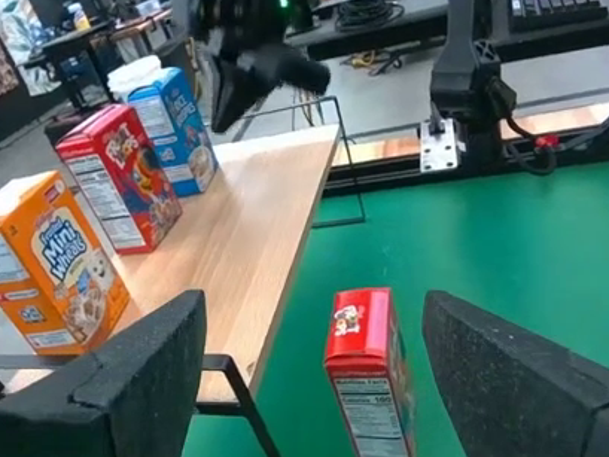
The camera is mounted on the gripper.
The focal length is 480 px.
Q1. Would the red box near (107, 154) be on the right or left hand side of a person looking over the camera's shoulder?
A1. left

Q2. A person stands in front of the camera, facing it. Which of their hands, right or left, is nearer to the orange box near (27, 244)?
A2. right

